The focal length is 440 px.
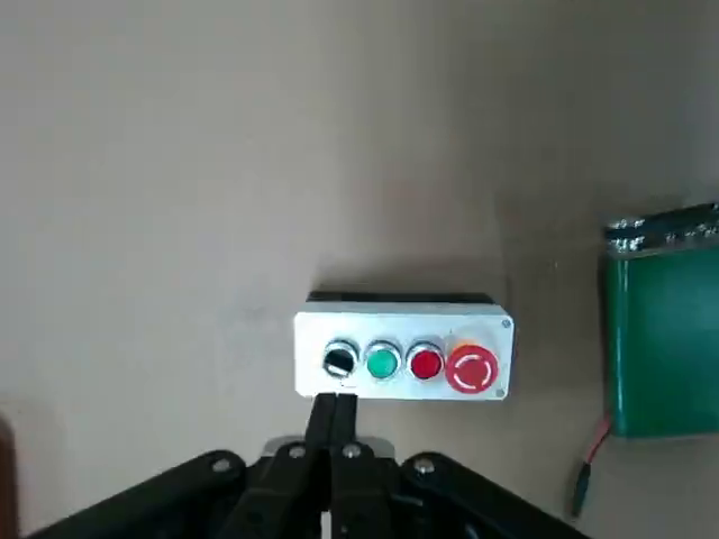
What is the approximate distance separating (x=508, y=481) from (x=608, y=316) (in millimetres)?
202

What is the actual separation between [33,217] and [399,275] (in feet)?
1.110

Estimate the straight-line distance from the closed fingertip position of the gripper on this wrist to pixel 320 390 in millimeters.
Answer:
199

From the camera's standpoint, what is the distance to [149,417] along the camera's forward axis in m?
0.433

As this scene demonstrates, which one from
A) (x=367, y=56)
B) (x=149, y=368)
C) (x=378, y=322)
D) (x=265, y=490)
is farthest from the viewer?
(x=149, y=368)

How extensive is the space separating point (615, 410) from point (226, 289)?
354mm

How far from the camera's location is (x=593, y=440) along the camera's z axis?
1.400 feet

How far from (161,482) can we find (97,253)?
1.214 feet

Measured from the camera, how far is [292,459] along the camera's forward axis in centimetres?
10.7

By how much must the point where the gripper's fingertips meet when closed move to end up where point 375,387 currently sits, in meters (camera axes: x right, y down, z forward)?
(0.020, 0.037, 0.184)

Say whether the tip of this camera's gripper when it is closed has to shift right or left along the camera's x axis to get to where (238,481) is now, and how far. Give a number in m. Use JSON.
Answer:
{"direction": "left", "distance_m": 0.022}

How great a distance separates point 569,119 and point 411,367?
247 mm

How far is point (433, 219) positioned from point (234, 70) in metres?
0.211

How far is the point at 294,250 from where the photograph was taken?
0.395 m

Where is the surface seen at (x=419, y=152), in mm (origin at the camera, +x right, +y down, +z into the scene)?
(50, -106, 375)

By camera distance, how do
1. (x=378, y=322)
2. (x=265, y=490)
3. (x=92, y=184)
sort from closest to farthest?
(x=265, y=490)
(x=378, y=322)
(x=92, y=184)

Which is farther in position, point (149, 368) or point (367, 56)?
point (149, 368)

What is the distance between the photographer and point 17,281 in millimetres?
407

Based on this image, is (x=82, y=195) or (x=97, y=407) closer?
(x=82, y=195)

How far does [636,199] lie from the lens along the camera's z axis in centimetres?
37.9

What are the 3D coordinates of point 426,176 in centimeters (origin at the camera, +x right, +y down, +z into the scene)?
(5.7, -8.6, 37.9)

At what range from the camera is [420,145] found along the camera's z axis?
1.227ft

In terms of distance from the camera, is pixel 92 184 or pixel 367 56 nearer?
pixel 367 56

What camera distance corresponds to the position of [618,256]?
329 mm

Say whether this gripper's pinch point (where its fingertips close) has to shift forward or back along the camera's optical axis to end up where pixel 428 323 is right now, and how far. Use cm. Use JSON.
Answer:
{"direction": "forward", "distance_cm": 18.1}

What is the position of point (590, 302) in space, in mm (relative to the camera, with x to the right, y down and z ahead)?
(210, 25, 398)

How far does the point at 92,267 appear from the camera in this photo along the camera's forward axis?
15.85 inches
